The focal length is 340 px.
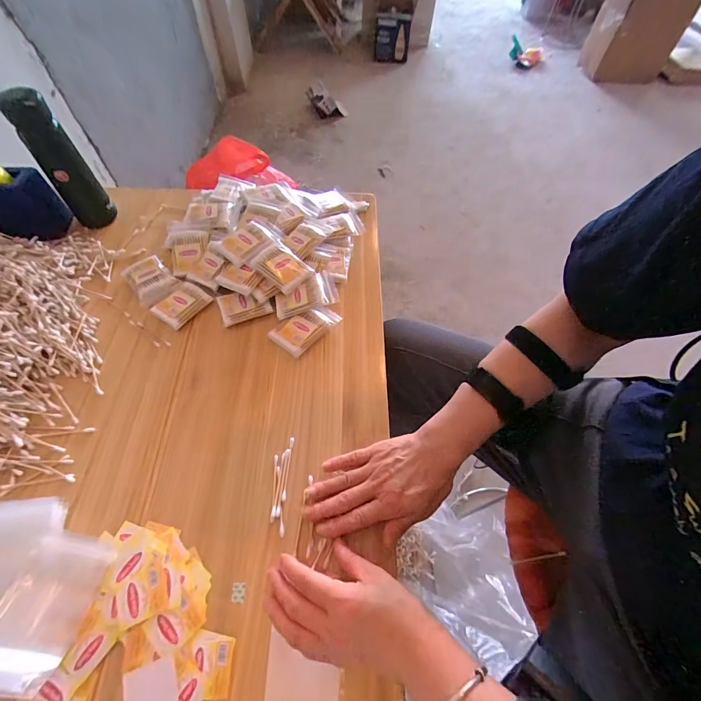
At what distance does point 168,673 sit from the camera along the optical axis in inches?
12.43

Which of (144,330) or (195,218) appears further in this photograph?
(195,218)

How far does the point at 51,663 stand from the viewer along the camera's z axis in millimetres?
307

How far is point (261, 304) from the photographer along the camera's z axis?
0.543 meters

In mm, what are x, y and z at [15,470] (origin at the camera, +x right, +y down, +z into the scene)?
(-396, 142, 405)

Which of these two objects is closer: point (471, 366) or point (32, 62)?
point (471, 366)

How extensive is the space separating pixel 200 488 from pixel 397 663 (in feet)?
0.884

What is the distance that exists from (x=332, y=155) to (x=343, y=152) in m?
0.060

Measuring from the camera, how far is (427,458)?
14.73 inches

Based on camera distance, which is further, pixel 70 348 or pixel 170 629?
pixel 70 348

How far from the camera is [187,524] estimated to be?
1.260 ft

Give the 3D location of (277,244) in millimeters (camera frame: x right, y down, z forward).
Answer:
(-120, -174, 563)

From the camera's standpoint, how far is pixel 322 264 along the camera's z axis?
1.934 ft

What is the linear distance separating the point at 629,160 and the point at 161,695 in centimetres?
243.8

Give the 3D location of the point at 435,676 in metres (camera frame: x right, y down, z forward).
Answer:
(0.067, 0.255, 0.268)

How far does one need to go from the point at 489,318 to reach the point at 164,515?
1.250 meters

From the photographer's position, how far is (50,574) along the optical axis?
33.7 centimetres

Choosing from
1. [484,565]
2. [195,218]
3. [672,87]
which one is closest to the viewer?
[195,218]

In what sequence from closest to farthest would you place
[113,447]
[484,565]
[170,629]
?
1. [170,629]
2. [113,447]
3. [484,565]

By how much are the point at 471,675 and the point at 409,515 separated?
131mm

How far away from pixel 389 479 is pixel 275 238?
41.9 cm

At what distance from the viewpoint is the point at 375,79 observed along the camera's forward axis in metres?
2.263

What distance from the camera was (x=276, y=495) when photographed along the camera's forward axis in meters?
0.398
